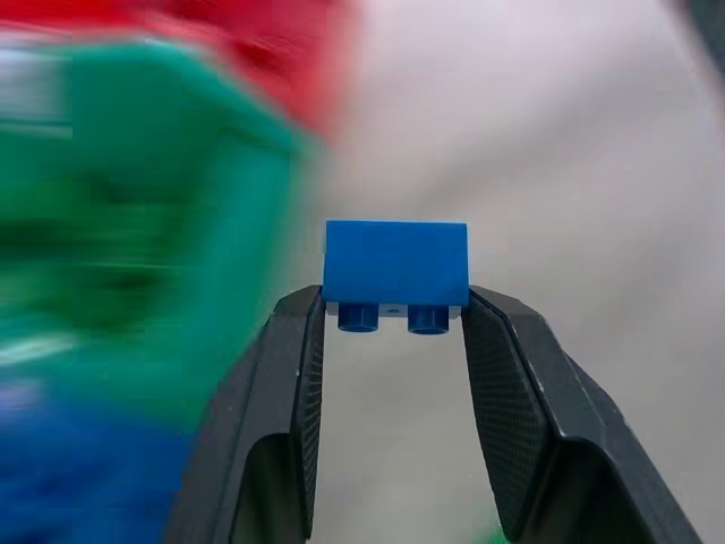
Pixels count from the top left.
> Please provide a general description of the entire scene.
Two dark gripper fingers hold a blue toy brick with visible studs above a pale surface. On the left, there are blurred red, green and blue shapes that cannot be identified with certainty.
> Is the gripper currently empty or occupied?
The gripper is occupied, as it is holding a blue brick between its fingers.
> Pick the farther one: the surface at (715, 118) or the blue brick at (397, 264).
The surface at (715, 118)
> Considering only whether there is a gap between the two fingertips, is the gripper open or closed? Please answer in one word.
Open
> When you look at this photo, can you tell me which of the two, the surface at (502, 523) or the surface at (377, 304), is positioned farther away from the camera that took it?
The surface at (377, 304)
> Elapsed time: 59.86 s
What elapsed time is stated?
The stated elapsed time is 59.86 s.
